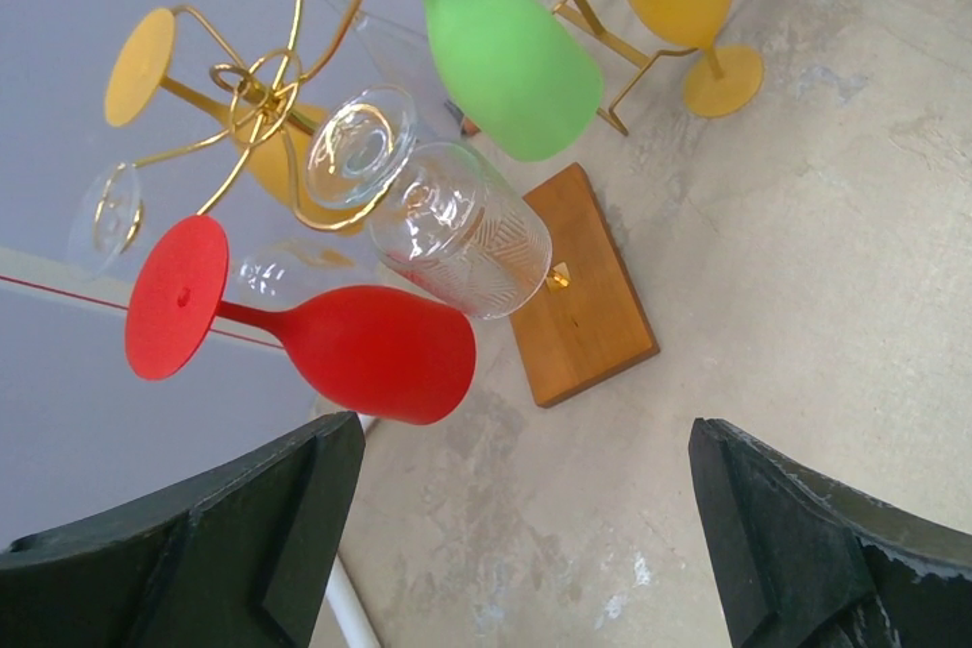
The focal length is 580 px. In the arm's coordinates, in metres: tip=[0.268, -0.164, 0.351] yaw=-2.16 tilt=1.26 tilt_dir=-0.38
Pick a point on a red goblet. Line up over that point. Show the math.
Red goblet: pixel (375, 343)
Going straight down, the gripper lands at: (790, 501)
Gap right in the image ≈ -0.157 m
Gap up in the image ≈ 0.073 m
Image right, in the arm's axes = (cos(yaw), sin(yaw)) = (cos(-2.16), sin(-2.16)) = (-0.556, -0.831)
Image up, in the arm's axes = (-sin(yaw), cos(yaw)) = (0.831, -0.556)
Move = gap right · image right + gap up · image up = -0.157 · (-0.556, -0.831) + 0.073 · (0.831, -0.556) = (0.148, 0.090) m
Goal = tip + move = (0.268, -0.164) + (0.148, 0.090) = (0.416, -0.074) m
Distance to move = √(0.148² + 0.090²) = 0.173 m
Lined up before moving (within 0.02 m)? 0.173 ≥ 0.02, so no
